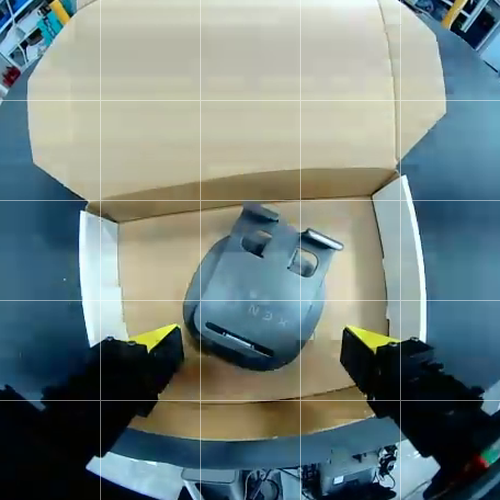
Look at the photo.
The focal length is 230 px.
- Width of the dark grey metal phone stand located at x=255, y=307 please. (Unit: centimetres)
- 7.7 centimeters
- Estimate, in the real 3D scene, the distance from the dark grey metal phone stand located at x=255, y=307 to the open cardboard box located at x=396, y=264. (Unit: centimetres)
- 8.9 centimeters
